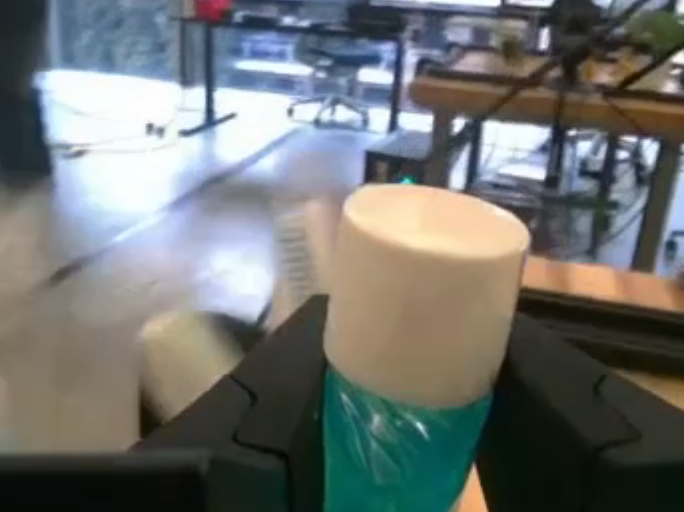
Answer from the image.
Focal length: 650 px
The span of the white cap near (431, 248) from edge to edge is 2 cm.
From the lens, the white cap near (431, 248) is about 7 cm away.
